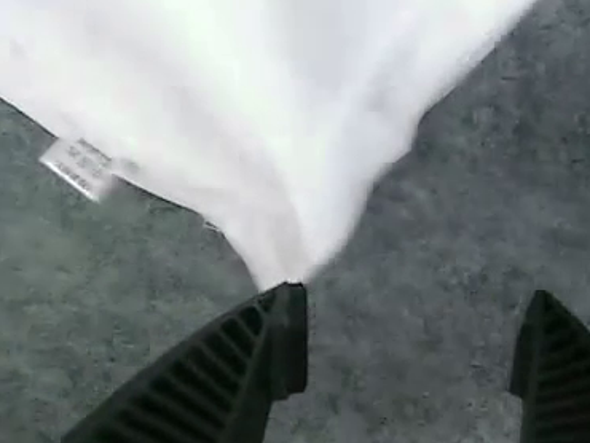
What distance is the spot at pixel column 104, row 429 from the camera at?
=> 9.4 centimetres.
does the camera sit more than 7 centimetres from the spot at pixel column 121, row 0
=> Yep.
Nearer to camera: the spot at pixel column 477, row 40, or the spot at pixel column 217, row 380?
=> The spot at pixel column 217, row 380.
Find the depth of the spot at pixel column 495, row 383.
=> 22.1 centimetres.
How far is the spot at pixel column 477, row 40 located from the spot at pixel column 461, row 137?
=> 2.6 centimetres.
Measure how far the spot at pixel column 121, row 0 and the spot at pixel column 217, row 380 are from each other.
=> 10.6 centimetres.
